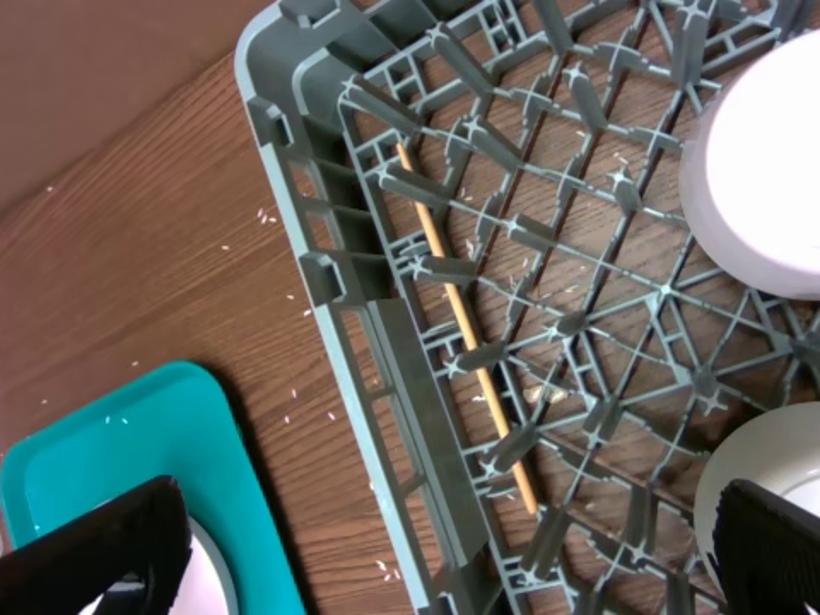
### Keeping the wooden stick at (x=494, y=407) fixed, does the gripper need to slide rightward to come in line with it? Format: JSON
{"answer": true}

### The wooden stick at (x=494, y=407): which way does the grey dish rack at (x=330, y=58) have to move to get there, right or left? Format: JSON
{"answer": "right"}

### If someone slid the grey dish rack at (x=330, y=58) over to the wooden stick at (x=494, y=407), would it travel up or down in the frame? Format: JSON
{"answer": "down"}

